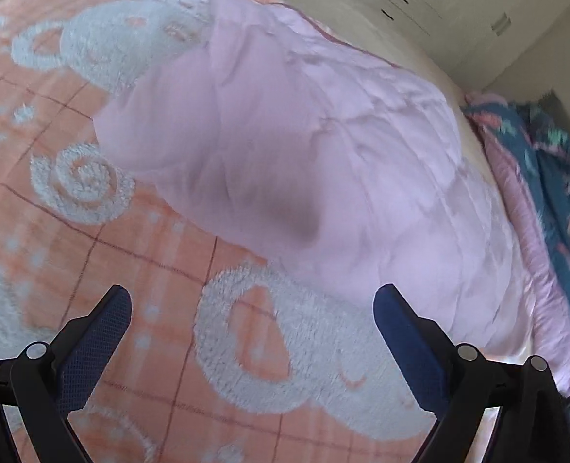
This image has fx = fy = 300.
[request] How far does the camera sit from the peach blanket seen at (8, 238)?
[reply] ~11.8 centimetres
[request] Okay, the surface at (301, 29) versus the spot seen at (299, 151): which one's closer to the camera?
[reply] the spot seen at (299, 151)
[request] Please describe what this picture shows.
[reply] The picture shows a crumpled pale pink cloth lying on a peach fabric with white swirling patterns, with a patterned multicoloured fabric at the right and two dark gripper fingers in the foreground.
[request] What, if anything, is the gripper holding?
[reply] Nothing.
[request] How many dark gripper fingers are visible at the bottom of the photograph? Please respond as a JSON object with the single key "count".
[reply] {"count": 2}
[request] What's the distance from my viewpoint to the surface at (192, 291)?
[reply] ~18.1 centimetres
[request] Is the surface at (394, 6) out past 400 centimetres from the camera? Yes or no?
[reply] no
